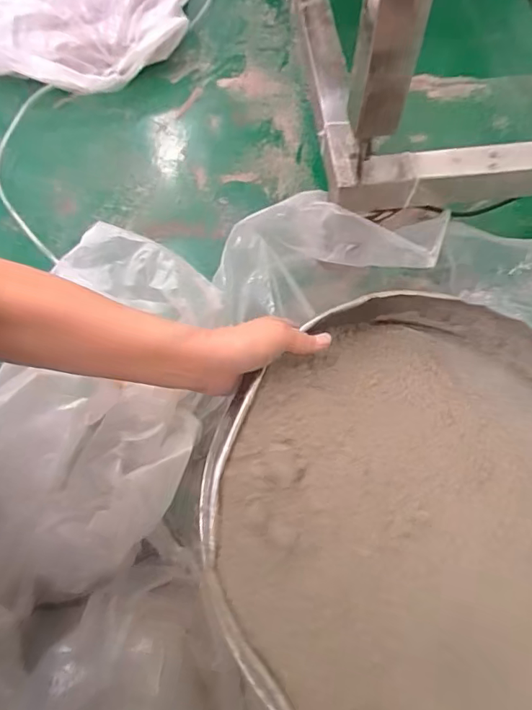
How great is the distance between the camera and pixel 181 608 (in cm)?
50.3

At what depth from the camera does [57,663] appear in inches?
16.19

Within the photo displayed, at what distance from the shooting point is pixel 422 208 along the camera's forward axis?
27.47 inches

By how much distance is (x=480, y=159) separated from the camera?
654 mm

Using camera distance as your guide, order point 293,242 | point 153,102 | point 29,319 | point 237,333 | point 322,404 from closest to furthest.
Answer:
point 29,319 < point 237,333 < point 322,404 < point 293,242 < point 153,102

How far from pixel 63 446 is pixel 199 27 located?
973 mm

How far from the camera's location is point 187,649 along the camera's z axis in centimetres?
48.2

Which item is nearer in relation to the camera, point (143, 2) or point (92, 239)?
point (92, 239)

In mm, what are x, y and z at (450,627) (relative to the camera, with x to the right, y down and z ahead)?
(135, 200, 379)

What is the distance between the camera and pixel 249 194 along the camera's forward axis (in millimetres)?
835

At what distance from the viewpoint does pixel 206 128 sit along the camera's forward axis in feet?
3.049

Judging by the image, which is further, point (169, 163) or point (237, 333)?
point (169, 163)

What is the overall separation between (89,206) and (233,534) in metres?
0.670

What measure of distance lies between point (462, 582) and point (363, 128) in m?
0.461

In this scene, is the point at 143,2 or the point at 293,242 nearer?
the point at 293,242

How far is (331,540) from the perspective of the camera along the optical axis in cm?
38.2

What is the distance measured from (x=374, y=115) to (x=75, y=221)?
52.6 centimetres

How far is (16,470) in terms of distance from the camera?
0.467 metres

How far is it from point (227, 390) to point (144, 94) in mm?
815

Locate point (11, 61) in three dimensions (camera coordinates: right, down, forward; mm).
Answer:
(-459, -528, 873)

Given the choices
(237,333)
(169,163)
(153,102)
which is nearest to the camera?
(237,333)

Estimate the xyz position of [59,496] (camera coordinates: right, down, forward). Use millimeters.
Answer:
(-215, 146, 508)

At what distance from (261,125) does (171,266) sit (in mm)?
463
